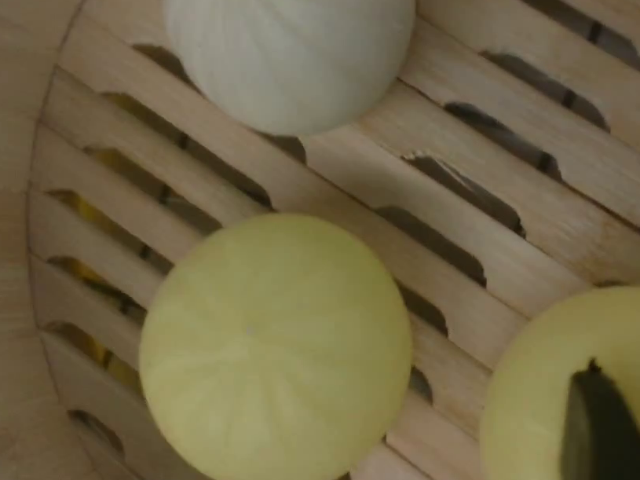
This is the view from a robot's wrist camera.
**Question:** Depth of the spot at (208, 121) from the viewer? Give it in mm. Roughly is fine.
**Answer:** Approximately 174 mm.

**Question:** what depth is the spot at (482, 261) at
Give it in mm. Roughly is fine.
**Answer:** 154 mm.

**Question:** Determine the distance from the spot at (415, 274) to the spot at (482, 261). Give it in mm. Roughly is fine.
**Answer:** approx 16 mm

